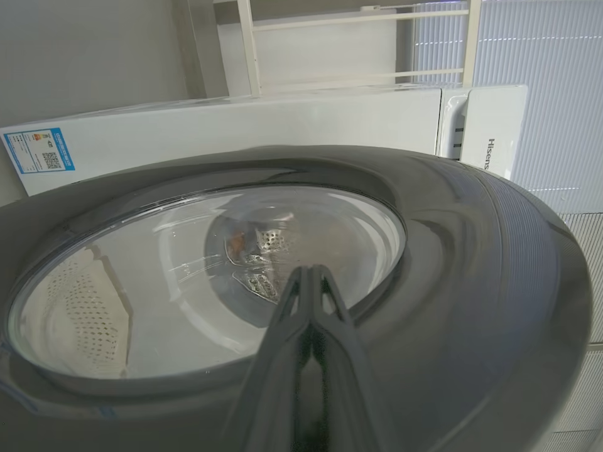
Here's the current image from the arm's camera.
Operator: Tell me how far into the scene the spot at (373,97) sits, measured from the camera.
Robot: 40.0cm.
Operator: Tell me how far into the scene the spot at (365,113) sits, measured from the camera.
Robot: 41.1cm.
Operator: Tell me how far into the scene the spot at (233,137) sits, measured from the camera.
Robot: 44.4cm.
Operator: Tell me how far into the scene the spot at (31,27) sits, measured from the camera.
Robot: 53.4cm.
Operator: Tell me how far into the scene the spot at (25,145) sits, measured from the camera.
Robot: 48.8cm.
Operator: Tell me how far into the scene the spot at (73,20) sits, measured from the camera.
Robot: 61.7cm.
